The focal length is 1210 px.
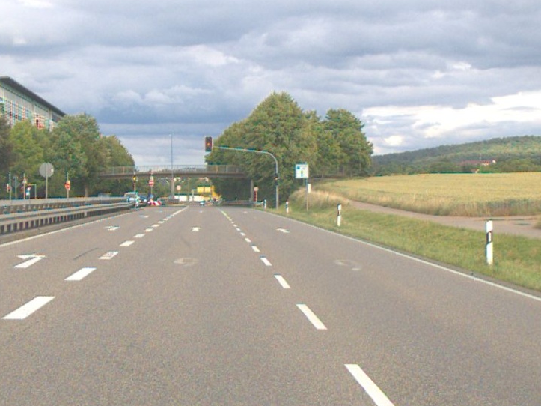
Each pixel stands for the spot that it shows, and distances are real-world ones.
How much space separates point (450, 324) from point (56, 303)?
5.49m

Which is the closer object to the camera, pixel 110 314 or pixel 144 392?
pixel 144 392

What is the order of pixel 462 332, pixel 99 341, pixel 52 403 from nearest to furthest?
1. pixel 52 403
2. pixel 99 341
3. pixel 462 332

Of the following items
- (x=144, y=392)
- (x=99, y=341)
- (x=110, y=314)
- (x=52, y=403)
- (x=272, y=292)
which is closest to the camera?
(x=52, y=403)

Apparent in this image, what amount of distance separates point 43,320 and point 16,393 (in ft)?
17.8

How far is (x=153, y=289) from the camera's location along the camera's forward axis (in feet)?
61.7

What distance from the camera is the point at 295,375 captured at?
10213 millimetres

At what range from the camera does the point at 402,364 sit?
1101cm

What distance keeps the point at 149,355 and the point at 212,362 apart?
2.76ft

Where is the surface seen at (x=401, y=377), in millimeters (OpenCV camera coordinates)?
(1090, 1384, 10181)

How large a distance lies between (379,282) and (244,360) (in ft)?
34.1

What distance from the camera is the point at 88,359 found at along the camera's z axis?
35.5 feet

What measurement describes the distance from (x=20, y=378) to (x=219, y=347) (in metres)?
2.56

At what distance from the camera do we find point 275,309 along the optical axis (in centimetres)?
1576

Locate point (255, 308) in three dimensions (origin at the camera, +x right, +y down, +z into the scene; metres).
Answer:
(-0.20, 1.33, 16.09)

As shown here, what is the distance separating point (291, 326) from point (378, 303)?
356 cm

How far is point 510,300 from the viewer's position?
17688 millimetres

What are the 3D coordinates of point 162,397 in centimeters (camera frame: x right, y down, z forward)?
(-80, 137, 893)

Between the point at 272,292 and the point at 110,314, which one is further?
the point at 272,292

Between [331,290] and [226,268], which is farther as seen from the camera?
[226,268]

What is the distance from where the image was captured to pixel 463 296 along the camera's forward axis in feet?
60.2

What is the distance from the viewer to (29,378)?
975 centimetres

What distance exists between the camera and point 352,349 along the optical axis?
11963mm
